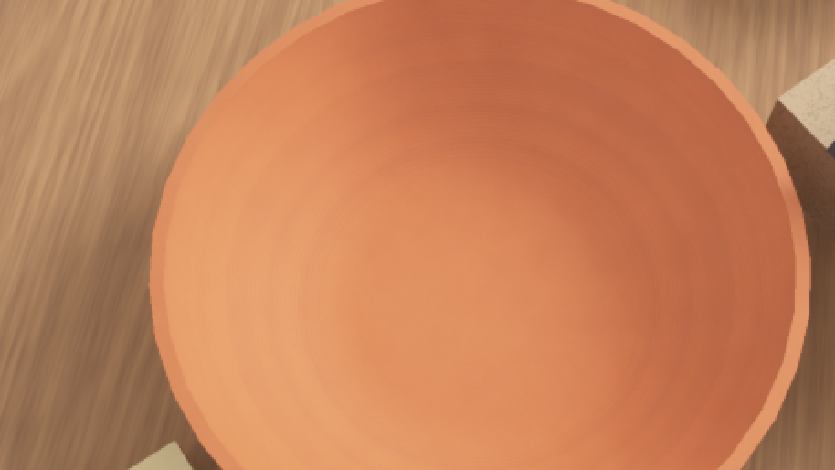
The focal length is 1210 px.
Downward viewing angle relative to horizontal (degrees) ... 66°
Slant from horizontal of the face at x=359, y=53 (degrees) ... 55°
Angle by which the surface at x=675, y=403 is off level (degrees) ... 41°
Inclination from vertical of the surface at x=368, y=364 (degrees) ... 90°
